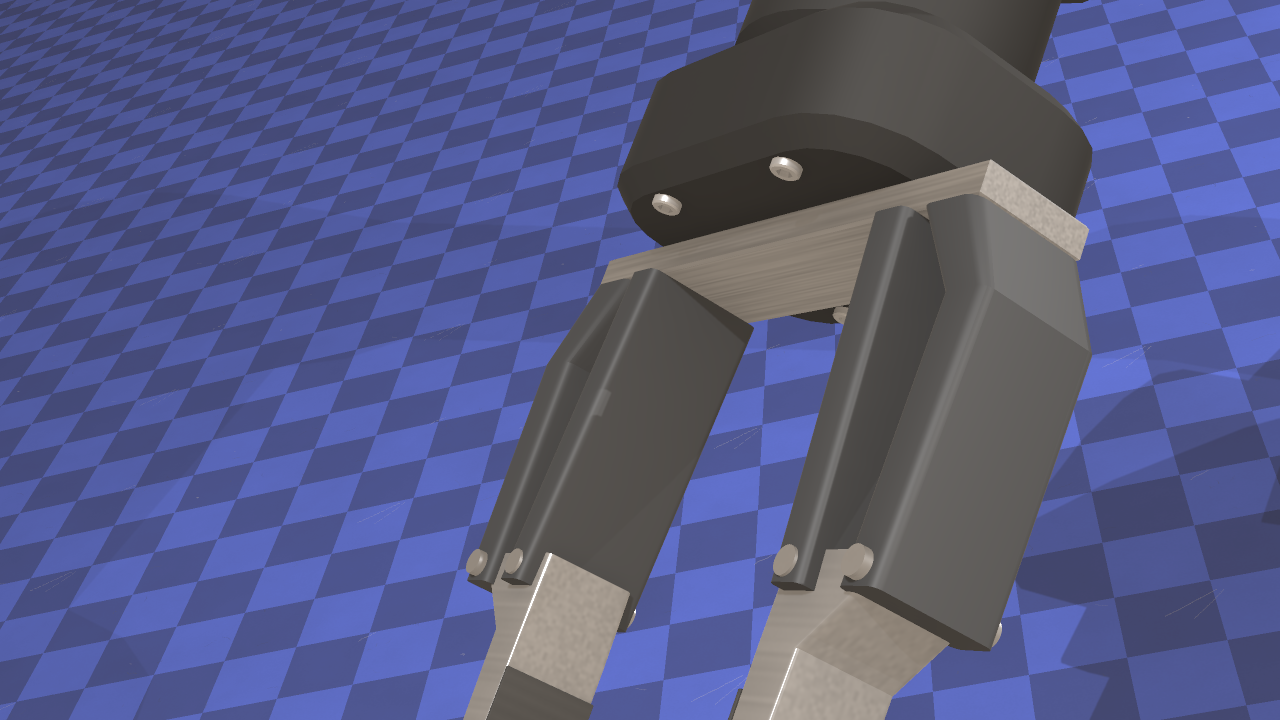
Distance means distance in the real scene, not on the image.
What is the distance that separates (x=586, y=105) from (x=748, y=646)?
63.0cm

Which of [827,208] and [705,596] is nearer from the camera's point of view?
[827,208]

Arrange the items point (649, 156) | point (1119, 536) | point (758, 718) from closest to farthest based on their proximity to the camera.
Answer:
point (758, 718) → point (649, 156) → point (1119, 536)

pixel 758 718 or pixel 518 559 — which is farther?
pixel 518 559

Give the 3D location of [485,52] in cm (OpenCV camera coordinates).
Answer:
(-11.7, -23.3, 145.0)

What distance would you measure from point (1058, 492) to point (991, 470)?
518 millimetres

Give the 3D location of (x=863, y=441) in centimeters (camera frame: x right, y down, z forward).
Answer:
(3.1, 1.1, 26.3)

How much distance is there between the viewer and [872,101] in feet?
0.913

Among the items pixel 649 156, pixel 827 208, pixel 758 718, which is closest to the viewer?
pixel 758 718

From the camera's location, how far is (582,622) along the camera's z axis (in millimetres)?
324

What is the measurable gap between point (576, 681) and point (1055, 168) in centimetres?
11.6

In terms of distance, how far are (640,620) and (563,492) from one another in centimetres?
44.5

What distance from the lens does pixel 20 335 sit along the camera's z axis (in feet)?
4.035

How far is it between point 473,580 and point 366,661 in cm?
47.3

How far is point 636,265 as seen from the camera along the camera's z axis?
1.126 ft

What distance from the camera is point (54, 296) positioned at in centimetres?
127.3

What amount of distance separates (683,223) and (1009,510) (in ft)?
0.313

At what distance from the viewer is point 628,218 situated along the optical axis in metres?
1.105

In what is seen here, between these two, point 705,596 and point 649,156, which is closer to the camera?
point 649,156

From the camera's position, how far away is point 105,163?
149.3cm

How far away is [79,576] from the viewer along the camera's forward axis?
0.930m

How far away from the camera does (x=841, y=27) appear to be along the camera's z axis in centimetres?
28.5

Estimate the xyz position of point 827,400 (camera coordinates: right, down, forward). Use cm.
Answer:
(2.6, 0.6, 26.7)
